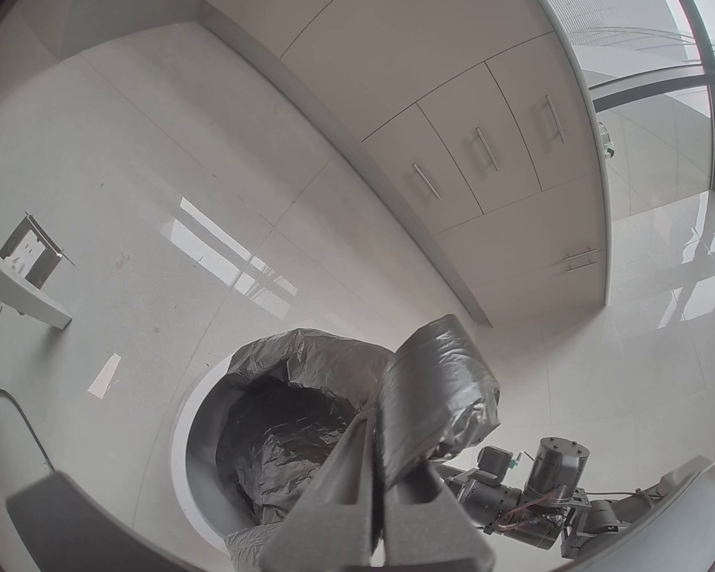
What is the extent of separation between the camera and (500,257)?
86.9 cm

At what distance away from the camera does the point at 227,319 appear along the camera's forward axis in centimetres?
39.9

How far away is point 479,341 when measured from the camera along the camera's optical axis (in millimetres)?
1289

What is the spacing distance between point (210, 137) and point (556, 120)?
2.972 ft

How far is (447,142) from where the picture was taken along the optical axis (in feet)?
1.988

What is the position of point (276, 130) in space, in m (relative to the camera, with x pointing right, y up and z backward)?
(-0.245, 0.460, -0.598)

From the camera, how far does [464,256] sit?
92.5 centimetres

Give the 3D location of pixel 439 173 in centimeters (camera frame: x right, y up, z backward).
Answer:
(26.5, 37.5, -69.4)

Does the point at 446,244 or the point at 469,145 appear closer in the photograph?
the point at 469,145

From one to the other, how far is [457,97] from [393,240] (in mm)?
537

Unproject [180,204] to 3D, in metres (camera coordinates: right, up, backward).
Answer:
(-0.347, 0.160, -0.377)

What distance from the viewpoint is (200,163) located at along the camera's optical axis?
0.420 m

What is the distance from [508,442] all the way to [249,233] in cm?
132.1

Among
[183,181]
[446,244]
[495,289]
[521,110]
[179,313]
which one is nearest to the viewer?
[179,313]

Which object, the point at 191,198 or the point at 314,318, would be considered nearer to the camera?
the point at 191,198

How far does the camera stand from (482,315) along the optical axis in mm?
1274

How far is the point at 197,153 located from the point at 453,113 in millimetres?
663

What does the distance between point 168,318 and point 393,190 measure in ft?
2.596

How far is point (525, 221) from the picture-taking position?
0.705 meters

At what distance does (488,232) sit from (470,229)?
70 mm

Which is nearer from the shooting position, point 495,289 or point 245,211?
point 245,211

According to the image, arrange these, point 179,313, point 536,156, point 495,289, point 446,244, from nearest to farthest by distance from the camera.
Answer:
point 179,313, point 536,156, point 446,244, point 495,289

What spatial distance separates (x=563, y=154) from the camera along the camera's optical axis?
484 millimetres
